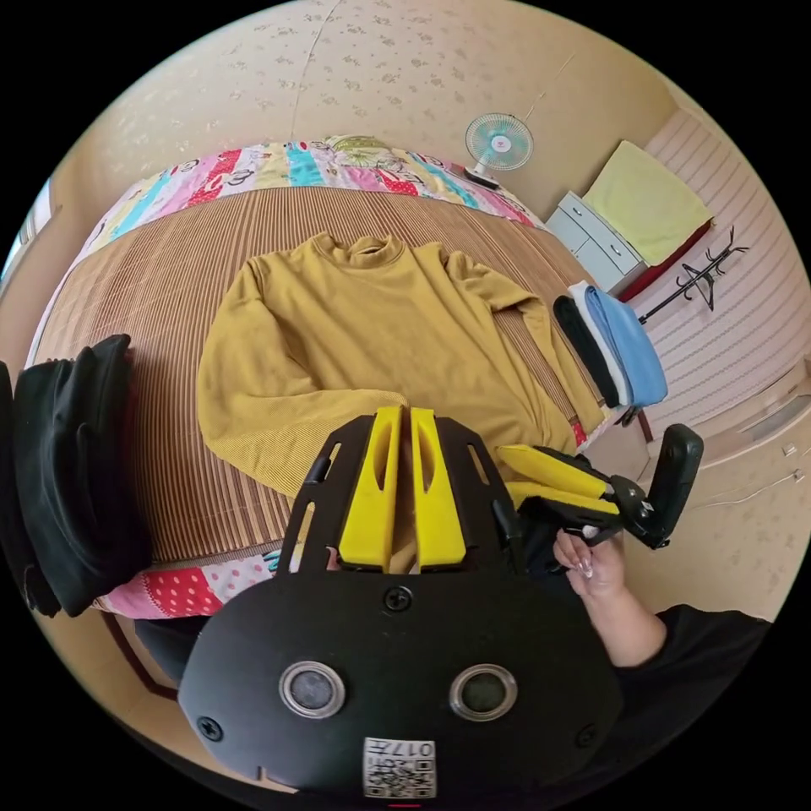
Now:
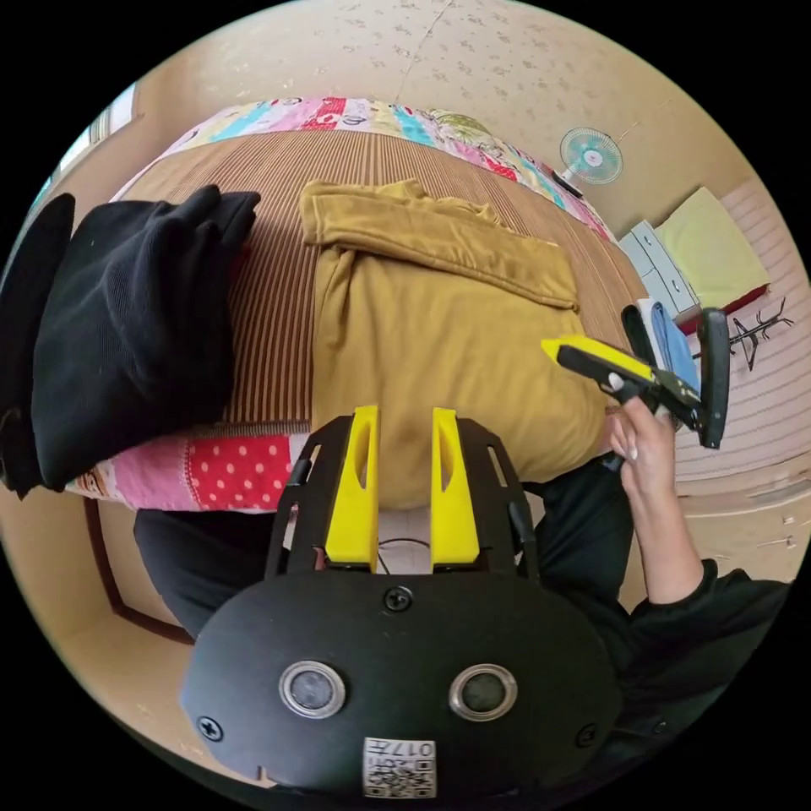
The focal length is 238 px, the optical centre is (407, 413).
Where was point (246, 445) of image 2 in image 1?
[177, 576]
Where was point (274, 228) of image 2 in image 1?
[153, 360]
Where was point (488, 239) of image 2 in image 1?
[365, 289]
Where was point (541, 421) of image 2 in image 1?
hidden
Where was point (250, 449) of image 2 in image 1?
[181, 578]
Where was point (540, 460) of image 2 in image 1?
hidden
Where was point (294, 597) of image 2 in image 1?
on the gripper
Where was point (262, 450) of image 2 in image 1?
[188, 579]
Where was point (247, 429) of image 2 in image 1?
[173, 564]
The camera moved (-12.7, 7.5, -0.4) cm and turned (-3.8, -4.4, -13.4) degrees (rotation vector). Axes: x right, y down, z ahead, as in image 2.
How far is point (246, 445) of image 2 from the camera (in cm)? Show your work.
Match in image 1: (177, 576)
Lens distortion: too large to triangulate
Estimated depth ≈ 17.2 cm
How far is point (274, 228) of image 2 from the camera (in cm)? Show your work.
Match in image 1: (153, 360)
Lens distortion: too large to triangulate
Estimated depth ≈ 22.1 cm
